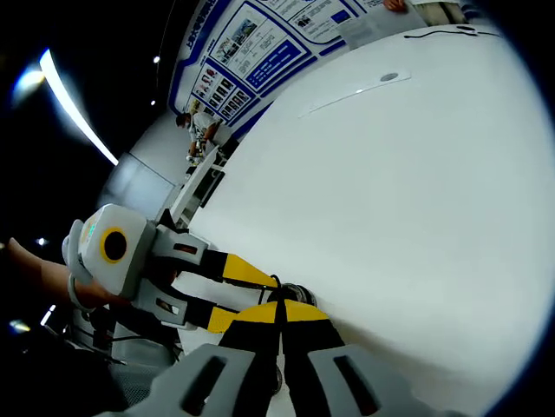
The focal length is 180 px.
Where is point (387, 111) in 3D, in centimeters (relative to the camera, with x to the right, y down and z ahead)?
(14.4, -14.1, 19.0)

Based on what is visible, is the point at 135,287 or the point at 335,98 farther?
the point at 335,98

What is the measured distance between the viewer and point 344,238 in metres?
0.150

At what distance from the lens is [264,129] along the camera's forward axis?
615 millimetres

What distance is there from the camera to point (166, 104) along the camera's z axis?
10.194 feet

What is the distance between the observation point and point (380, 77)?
9.76 inches

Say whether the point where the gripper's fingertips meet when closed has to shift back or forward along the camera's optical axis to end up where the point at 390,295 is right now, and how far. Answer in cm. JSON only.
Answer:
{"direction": "back", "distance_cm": 2.9}

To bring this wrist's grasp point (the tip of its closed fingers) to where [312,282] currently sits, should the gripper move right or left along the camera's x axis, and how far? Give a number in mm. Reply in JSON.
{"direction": "right", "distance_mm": 23}

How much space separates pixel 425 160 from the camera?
12.2 centimetres

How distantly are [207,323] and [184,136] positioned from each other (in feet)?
14.963

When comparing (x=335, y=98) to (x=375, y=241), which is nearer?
(x=375, y=241)

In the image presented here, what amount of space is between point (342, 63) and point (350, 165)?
605mm

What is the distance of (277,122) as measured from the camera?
1.765 ft

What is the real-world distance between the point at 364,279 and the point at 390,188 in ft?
0.264

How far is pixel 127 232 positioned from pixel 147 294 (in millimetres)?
56

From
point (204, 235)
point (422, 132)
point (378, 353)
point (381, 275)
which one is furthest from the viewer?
point (204, 235)

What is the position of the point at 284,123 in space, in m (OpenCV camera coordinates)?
(0.011, -0.254, 0.467)

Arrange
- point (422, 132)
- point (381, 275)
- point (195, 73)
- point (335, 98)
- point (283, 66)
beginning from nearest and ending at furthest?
point (381, 275) < point (422, 132) < point (335, 98) < point (283, 66) < point (195, 73)

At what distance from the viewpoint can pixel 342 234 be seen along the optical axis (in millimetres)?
155

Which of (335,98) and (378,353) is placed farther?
(335,98)

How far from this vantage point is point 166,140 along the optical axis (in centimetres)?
340.8

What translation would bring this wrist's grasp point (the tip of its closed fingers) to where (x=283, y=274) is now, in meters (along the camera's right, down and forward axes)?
(-0.002, -0.002, 0.055)

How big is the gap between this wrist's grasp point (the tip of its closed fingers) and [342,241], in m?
0.068

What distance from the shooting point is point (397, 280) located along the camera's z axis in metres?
0.099

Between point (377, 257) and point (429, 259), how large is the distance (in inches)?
1.59

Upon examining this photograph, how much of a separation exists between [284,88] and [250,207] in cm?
239.5

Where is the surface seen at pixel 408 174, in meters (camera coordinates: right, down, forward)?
(0.112, -0.036, 0.131)
